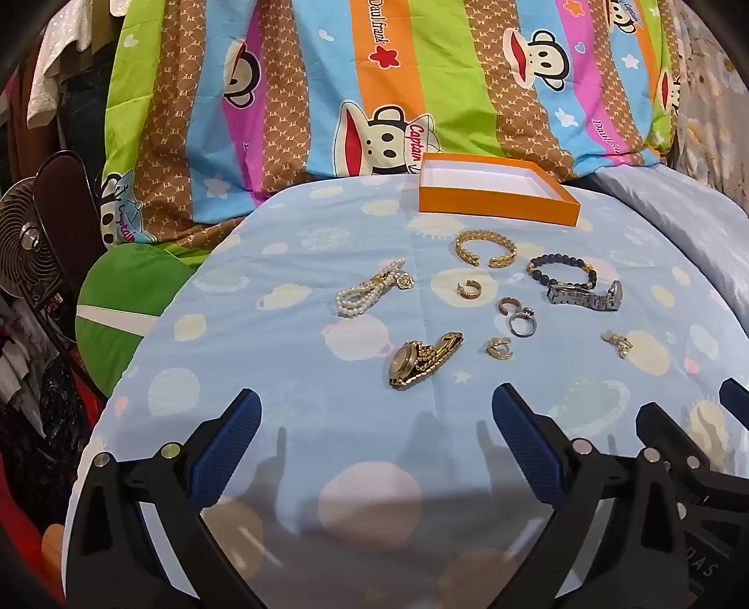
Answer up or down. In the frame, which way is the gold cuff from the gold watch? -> up
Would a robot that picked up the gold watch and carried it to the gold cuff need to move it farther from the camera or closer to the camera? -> farther
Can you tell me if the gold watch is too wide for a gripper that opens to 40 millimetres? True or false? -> false
